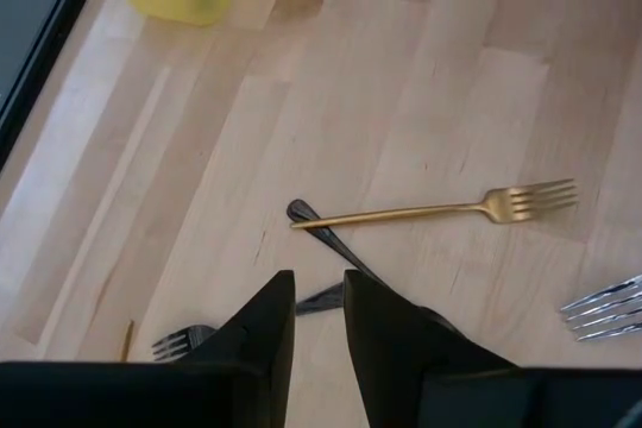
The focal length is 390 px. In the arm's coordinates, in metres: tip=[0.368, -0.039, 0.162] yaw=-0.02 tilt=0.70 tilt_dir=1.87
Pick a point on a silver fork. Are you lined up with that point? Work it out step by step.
Silver fork: pixel (615, 313)
Spot straight below the gripper: (361, 319)
Error right in the picture ≈ 0.143 m
Error up in the picture ≈ 0.000 m
Picture right, in the arm's axes = (cos(yaw), sin(yaw)) = (cos(-0.02), sin(-0.02)) = (1.000, -0.020)
Picture up, in the arm's axes = (-sin(yaw), cos(yaw)) = (0.020, 1.000)
Move = error right · picture right + error up · picture up = 0.143 · (1.000, -0.020) + 0.000 · (0.020, 1.000) = (0.143, -0.003) m
Target = tip + move = (0.368, -0.039) + (0.143, -0.003) = (0.511, -0.042) m
Length of the move = √(0.143² + (-0.003)²) = 0.143 m
Lined up (within 0.02 m)? 0.143 ≥ 0.02, so no
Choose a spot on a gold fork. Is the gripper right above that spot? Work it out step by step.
Gold fork: pixel (517, 203)
Spot straight below the gripper: (361, 319)
Error right in the picture ≈ 0.109 m
Error up in the picture ≈ 0.072 m
Picture right, in the arm's axes = (cos(yaw), sin(yaw)) = (cos(-0.02), sin(-0.02)) = (1.000, -0.020)
Picture up, in the arm's axes = (-sin(yaw), cos(yaw)) = (0.020, 1.000)
Move = error right · picture right + error up · picture up = 0.109 · (1.000, -0.020) + 0.072 · (0.020, 1.000) = (0.110, 0.070) m
Target = tip + move = (0.368, -0.039) + (0.110, 0.070) = (0.478, 0.031) m
Length of the move = √(0.110² + 0.070²) = 0.130 m
Lined up (within 0.02 m)? 0.130 ≥ 0.02, so no
